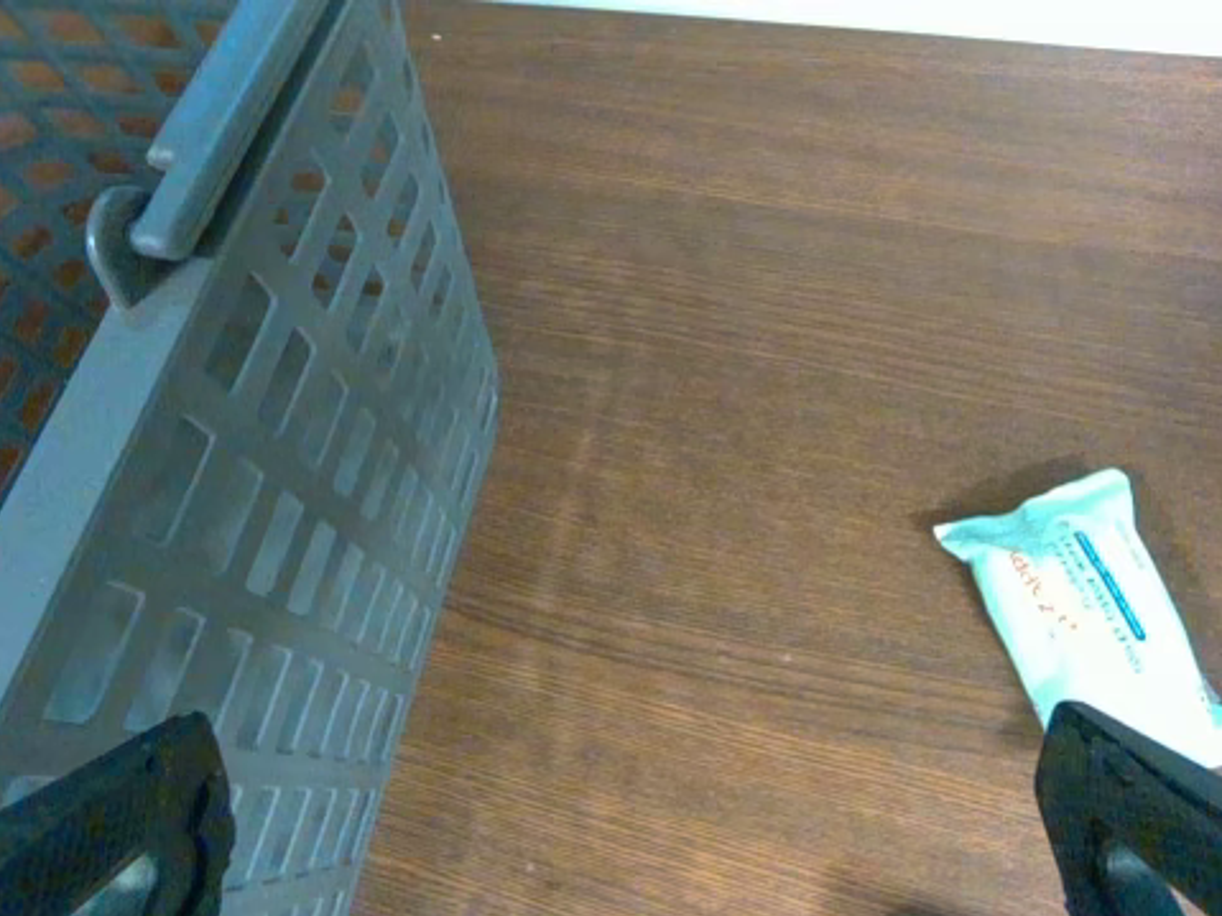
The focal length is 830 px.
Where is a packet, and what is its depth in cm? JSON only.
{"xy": [1080, 608], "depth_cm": 33.7}
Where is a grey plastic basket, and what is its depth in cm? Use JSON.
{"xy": [207, 572], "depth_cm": 19.0}
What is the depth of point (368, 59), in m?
0.222
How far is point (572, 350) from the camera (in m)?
0.456
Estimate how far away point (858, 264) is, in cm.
45.6
